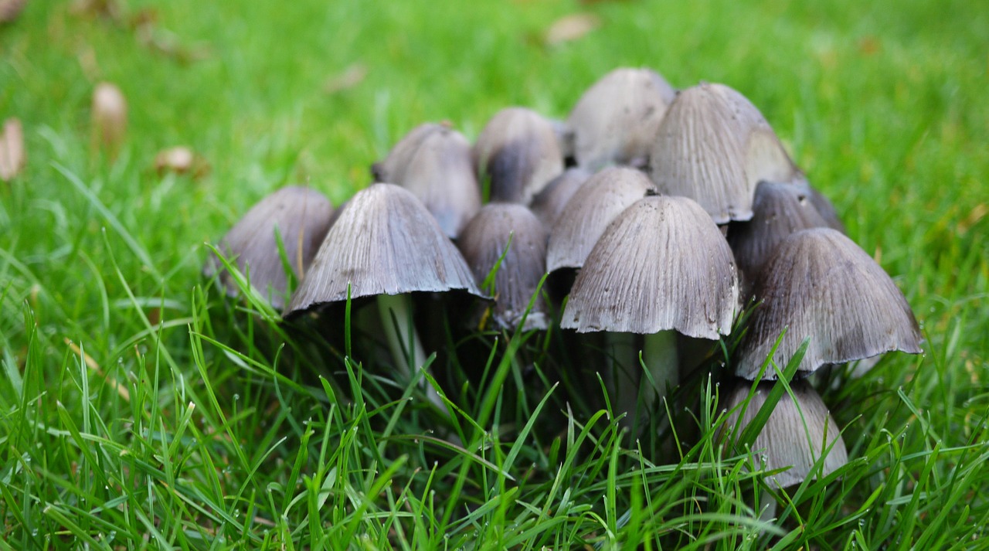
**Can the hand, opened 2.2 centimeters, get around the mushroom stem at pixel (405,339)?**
yes

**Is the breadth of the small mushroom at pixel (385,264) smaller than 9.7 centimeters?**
yes

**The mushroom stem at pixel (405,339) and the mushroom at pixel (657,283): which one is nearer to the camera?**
the mushroom

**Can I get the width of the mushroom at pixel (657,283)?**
5.4 centimeters

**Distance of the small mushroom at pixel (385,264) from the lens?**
24.3 centimeters

